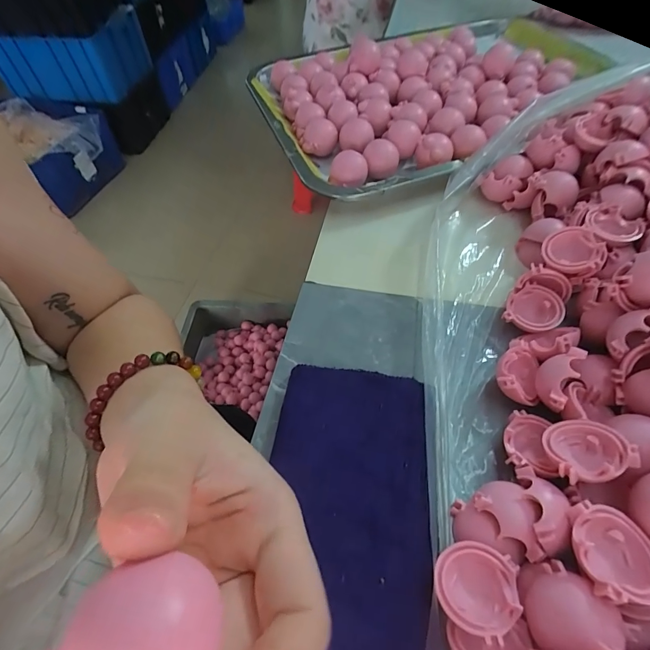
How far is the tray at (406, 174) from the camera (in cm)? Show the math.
Edge pixels: (274, 137), (616, 63)
Physical span ~ 35.0 cm
Apparent span = sqrt((616 - 274)**2 + (137 - 63)**2) = 350 px
Focal length ~ 380 px
Depth = focal length * physical span / apparent span = 380 * 35.0 / 350 = 38.0 cm
